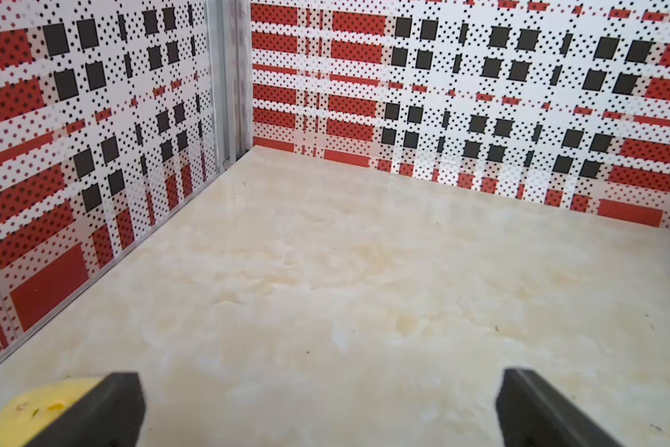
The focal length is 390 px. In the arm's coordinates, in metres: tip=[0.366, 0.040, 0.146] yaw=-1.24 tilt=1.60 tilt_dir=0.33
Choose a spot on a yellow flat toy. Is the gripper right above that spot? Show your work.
Yellow flat toy: at (29, 419)
Going straight down, the gripper lands: below the picture
Offset right in the picture ~ -0.142 m
Offset up in the picture ~ 0.066 m
Picture right, in the arm's axes = (cos(yaw), sin(yaw)) = (cos(-1.24), sin(-1.24)) = (0.325, -0.946)
Picture up, in the arm's axes = (-sin(yaw), cos(yaw)) = (0.946, 0.325)
Move = offset right * picture right + offset up * picture up = -0.142 * (0.325, -0.946) + 0.066 * (0.946, 0.325) = (0.016, 0.156) m
Goal = tip + move = (0.366, 0.040) + (0.016, 0.156) = (0.382, 0.196) m
Length of the move = sqrt(0.016**2 + 0.156**2) = 0.157 m
Lined up (within 0.02 m)? 0.157 >= 0.02, so no
